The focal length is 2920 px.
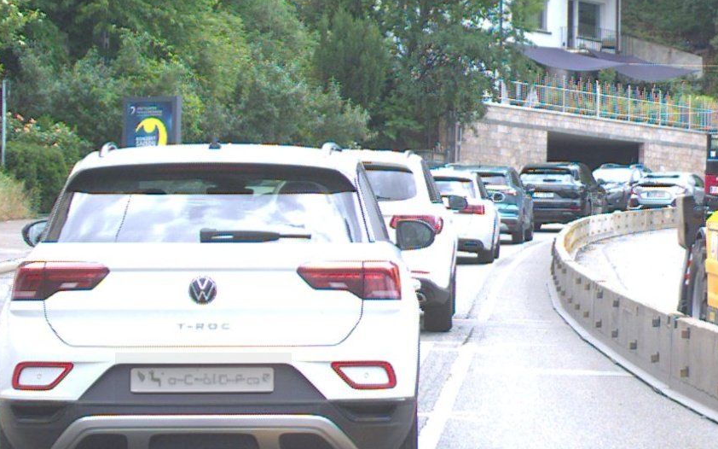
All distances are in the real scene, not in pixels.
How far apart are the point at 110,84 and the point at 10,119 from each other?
5.75 metres

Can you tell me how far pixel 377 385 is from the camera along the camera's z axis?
11.4m

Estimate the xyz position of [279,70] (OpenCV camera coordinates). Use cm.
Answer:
(-205, -396, 7577)

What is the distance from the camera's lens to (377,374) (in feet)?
37.7

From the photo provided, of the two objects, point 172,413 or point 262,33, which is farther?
point 262,33

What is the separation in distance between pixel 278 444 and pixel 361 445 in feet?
1.12

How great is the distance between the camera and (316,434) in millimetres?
11301

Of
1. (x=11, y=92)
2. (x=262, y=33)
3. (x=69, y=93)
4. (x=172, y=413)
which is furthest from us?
(x=262, y=33)

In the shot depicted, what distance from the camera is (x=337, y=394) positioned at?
11349mm

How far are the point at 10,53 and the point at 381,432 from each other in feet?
159

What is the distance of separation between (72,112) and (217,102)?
3.21 m

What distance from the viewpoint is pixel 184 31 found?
221 ft

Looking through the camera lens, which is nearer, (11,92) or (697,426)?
(697,426)

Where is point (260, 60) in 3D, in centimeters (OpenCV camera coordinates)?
(-255, -422, 7596)

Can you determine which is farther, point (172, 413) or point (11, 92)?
point (11, 92)

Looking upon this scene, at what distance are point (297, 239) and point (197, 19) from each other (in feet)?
184

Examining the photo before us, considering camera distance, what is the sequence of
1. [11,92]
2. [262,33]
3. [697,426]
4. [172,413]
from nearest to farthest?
[172,413] < [697,426] < [11,92] < [262,33]

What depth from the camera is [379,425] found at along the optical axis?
11519mm

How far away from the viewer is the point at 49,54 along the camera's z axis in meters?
63.4

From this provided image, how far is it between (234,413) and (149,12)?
55971mm

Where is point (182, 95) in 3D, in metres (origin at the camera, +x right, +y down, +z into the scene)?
(-3.94, -2.85, 65.37)

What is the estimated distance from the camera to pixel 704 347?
1921 centimetres

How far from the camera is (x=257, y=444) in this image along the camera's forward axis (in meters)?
11.3
